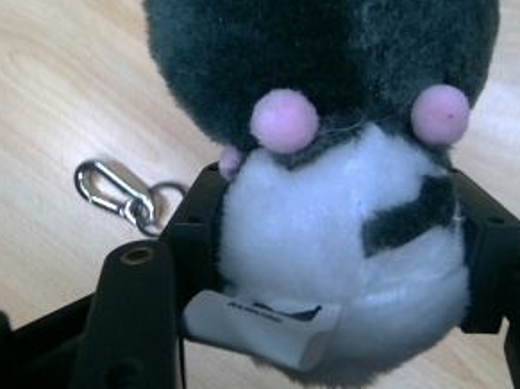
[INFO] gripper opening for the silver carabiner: 1.8 centimetres
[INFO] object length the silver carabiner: 5.0 centimetres
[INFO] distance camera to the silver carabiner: 20.2 centimetres
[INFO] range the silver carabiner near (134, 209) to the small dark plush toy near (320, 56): 17.5 centimetres
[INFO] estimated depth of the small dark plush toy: 5.4 centimetres
